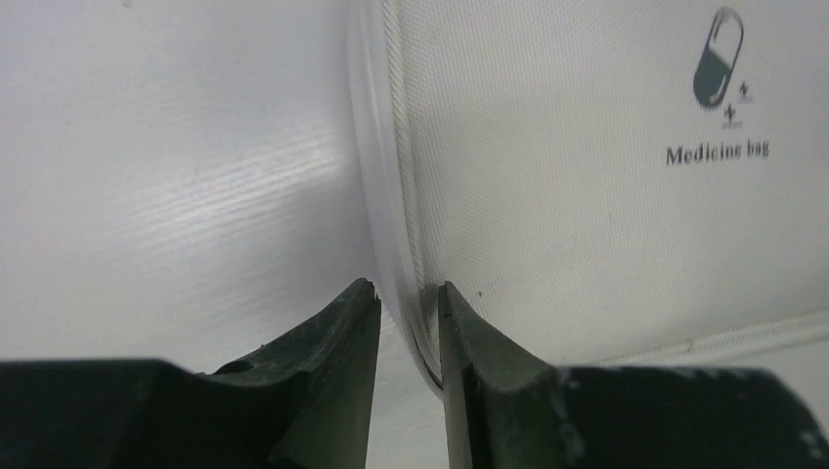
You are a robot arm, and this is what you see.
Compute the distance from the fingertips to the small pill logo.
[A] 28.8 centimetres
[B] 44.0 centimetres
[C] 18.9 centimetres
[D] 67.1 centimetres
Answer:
[C]
